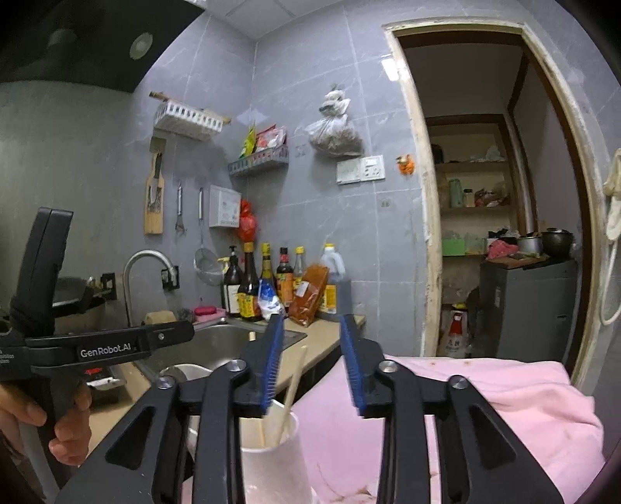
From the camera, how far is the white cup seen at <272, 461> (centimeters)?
The camera is 10.6 centimeters from the white cup seen at <272, 461>.
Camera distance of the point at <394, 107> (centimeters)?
About 68.7 centimeters.
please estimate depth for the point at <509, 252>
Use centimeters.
The depth is 120.6 centimeters.
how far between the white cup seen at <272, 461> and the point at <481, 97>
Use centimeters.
242.0 centimeters
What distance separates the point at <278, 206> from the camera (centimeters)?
96.0 centimeters.
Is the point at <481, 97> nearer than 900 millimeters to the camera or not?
No.
